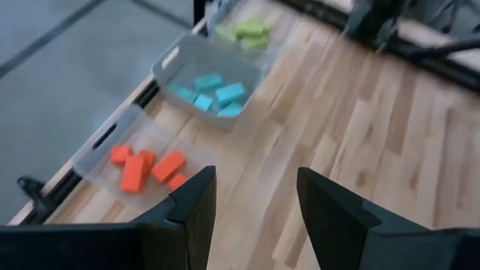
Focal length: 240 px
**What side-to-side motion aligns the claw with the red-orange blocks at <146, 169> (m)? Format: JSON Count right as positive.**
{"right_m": -0.184}

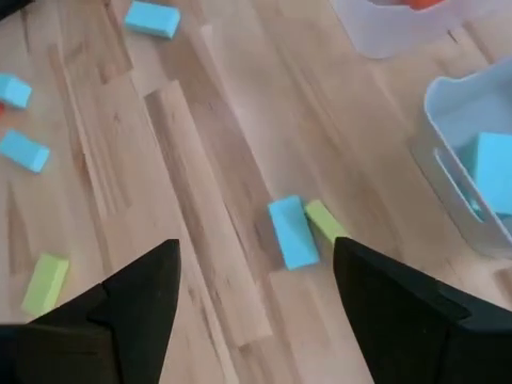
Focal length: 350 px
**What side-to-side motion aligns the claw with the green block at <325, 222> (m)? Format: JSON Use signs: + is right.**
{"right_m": 0.068}

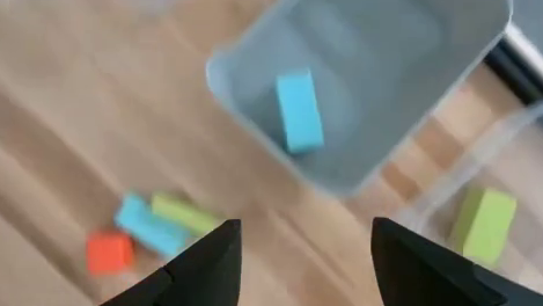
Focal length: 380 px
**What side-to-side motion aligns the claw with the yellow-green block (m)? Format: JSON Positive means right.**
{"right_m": 0.163}

